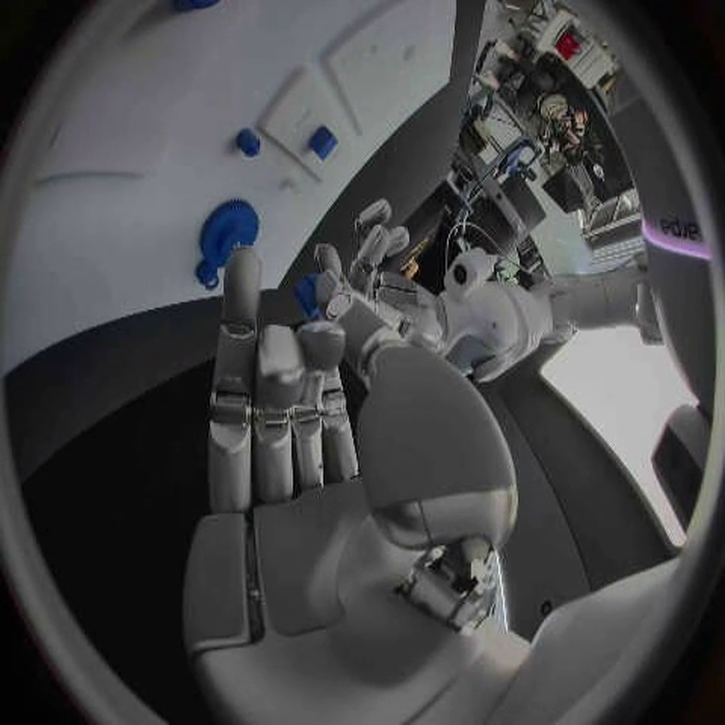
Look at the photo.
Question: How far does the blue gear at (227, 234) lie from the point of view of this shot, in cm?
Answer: 14.9

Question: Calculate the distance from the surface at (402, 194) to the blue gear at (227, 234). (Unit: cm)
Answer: 42.3

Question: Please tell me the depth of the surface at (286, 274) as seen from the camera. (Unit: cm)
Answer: 33.4

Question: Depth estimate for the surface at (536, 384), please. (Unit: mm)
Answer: 1697

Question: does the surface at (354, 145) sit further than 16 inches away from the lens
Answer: no

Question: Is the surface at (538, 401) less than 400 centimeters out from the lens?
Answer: yes

